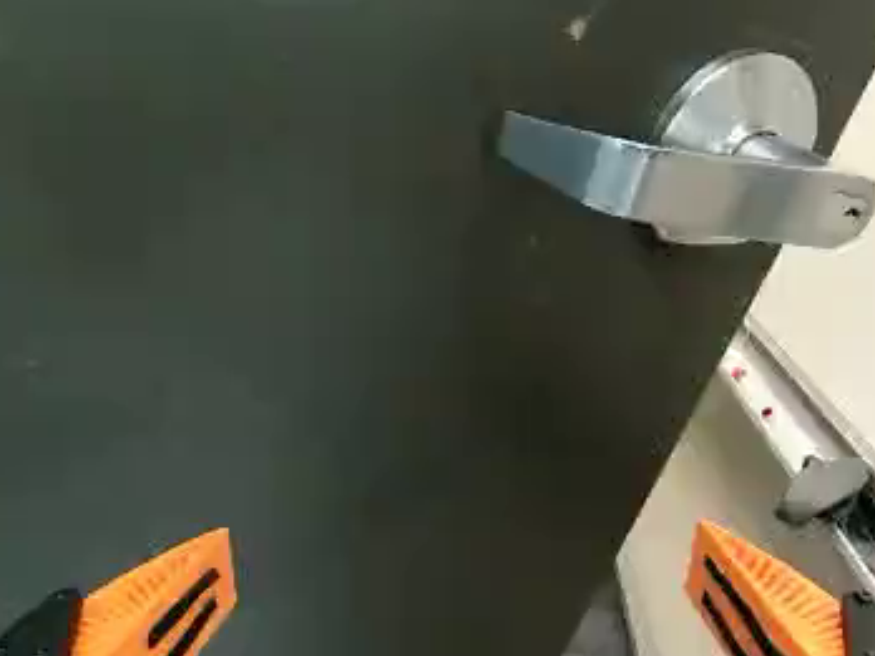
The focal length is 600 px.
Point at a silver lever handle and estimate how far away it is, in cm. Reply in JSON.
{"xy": [735, 174], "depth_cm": 17.8}
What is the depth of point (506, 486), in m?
0.318
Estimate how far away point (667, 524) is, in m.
1.174
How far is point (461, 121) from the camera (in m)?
0.209
